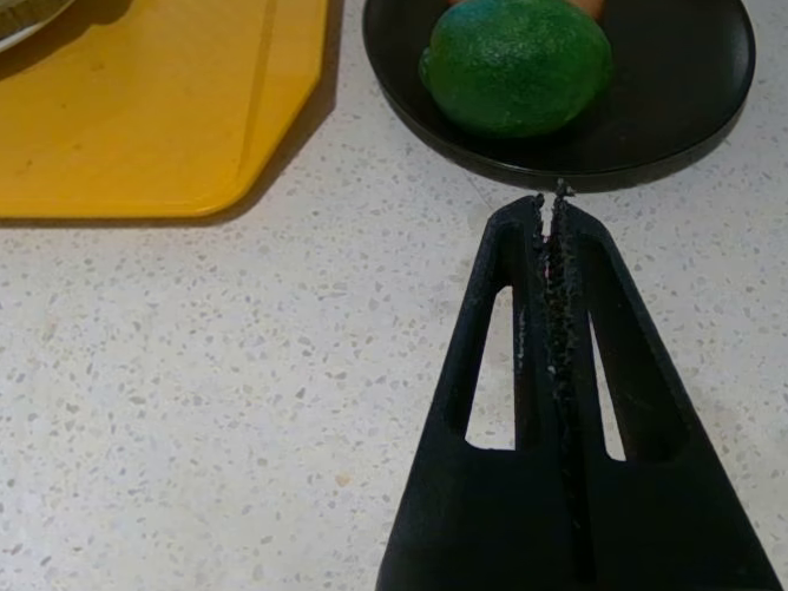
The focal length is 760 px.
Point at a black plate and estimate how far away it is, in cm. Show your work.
Location: (680, 33)
Opposite edges: (365, 43), (754, 43)
Size in pixels = 754 - 365 = 389 px
Real size: about 19.8 cm
Depth = focal length * real size / size in pixels = 760 * 19.8 / 389 = 38.7 cm
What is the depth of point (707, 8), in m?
0.406
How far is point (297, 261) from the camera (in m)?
0.330
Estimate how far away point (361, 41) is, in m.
0.403
